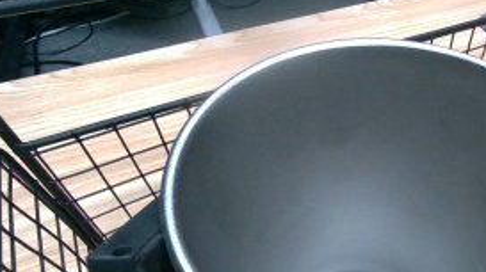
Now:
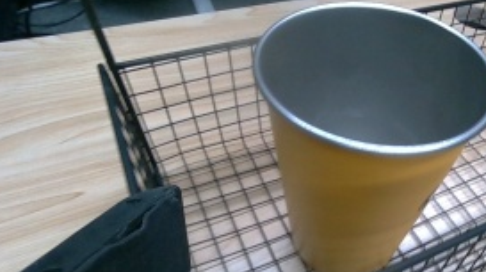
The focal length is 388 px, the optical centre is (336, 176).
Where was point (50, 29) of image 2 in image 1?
[58, 56]
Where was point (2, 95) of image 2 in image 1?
out of view
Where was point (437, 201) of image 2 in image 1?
out of view
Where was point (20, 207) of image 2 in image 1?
out of view
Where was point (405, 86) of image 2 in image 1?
[436, 156]
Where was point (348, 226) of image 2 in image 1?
out of view
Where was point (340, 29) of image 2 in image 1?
[335, 83]
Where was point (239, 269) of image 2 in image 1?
out of view
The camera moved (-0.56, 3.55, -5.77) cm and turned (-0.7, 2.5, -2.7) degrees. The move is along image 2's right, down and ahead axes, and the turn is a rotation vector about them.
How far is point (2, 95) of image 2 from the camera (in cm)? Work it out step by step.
Same point in image 1: out of view, so can't triangulate
Depth ≈ 26.6 cm
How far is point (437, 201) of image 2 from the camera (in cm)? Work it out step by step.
Same point in image 1: out of view, so can't triangulate
Depth ≈ 24.0 cm
